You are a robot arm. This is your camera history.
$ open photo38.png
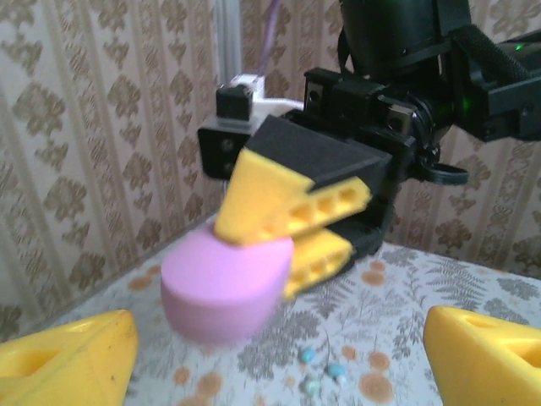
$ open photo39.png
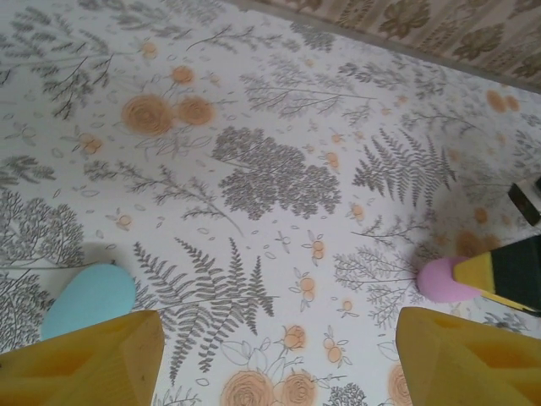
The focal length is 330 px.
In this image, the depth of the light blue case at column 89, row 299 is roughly 20.1 centimetres.
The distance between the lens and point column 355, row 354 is 28.1 centimetres.
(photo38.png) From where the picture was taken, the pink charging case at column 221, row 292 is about 10.3 centimetres away.
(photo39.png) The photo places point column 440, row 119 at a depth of 43.0 centimetres.
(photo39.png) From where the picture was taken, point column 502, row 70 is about 55.0 centimetres away.
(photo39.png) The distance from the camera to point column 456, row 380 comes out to 6.4 centimetres.
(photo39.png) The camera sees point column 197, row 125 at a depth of 29.4 centimetres.
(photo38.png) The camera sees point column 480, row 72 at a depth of 19.1 centimetres.
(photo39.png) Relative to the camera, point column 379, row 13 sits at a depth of 43.0 centimetres.
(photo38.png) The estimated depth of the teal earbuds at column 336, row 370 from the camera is 40.8 centimetres.
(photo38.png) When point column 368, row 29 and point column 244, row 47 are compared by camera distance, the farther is point column 244, row 47.
